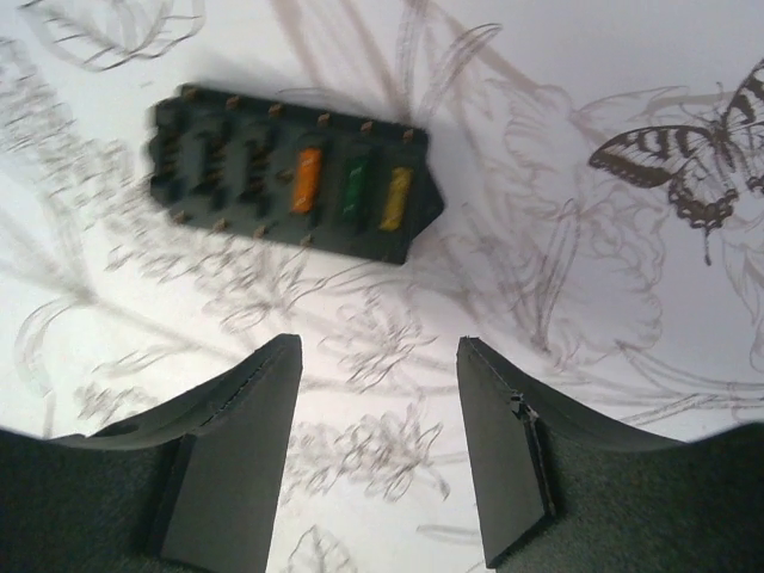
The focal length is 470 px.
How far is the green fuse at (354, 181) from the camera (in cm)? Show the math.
Actual span ≈ 2.1 cm
Edges: (348, 221), (358, 156)
Span in the image = √((358 - 348)² + (221 - 156)²) = 66 px
Depth = focal length · actual span / span in the image = 470 · 2.1 / 66 = 15.0 cm
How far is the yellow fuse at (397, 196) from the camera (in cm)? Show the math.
Actual span ≈ 2.0 cm
Edges: (389, 230), (404, 167)
Span in the image = √((404 - 389)² + (230 - 167)²) = 65 px
Depth = focal length · actual span / span in the image = 470 · 2.0 / 65 = 14.5 cm
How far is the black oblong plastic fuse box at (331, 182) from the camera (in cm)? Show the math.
Actual span ≈ 10.6 cm
Edges: (148, 146), (443, 204)
Span in the image = √((443 - 148)² + (204 - 146)²) = 301 px
Depth = focal length · actual span / span in the image = 470 · 10.6 / 301 = 16.6 cm
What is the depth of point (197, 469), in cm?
6.9
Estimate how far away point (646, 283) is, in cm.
19.0
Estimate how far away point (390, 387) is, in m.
0.203
